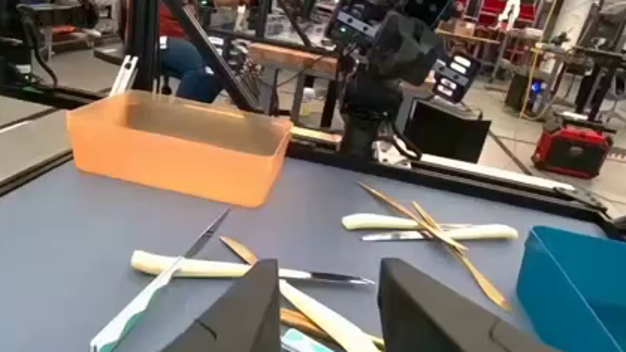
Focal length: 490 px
Question: Give the depth of the spot at pixel (232,234) relative to the camera. Give it in m.
Answer: 0.493

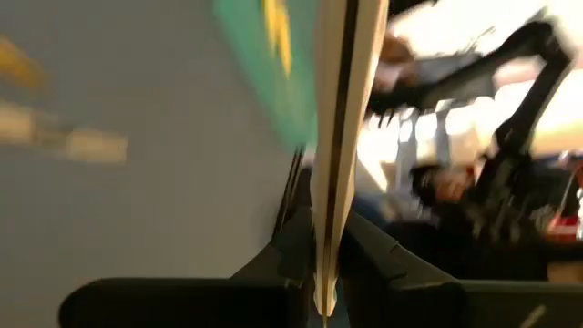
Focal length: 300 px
Question: Give the depth of the spot at pixel (81,102) relative to the camera. Give it in m.
Answer: 0.245

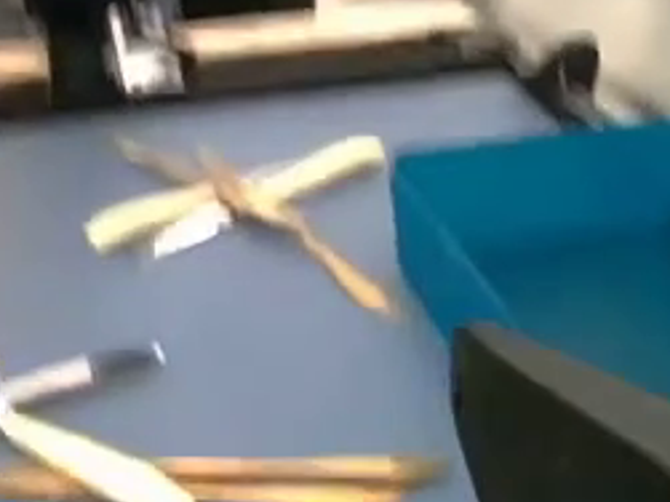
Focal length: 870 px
Question: Give the depth of the spot at pixel (425,52) relative to the camera. Give it in m.
Answer: 0.799

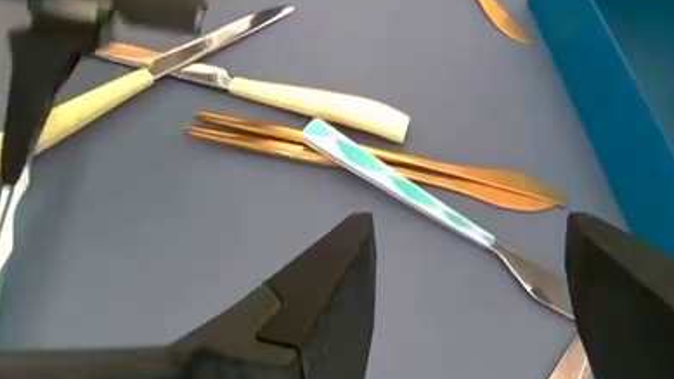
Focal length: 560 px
Question: Give the depth of the spot at pixel (220,217) relative to the camera. Give it in m.
Answer: 0.302

